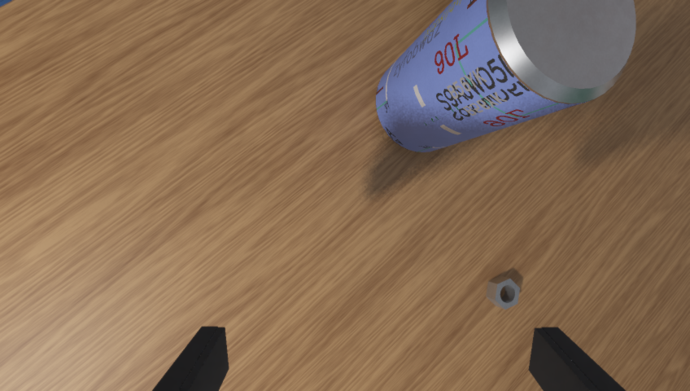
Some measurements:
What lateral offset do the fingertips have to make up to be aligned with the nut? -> Right: 10.7 centimeters
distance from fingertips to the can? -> 10.6 centimeters
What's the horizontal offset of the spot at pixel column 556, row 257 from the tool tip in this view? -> Right: 15.3 centimeters
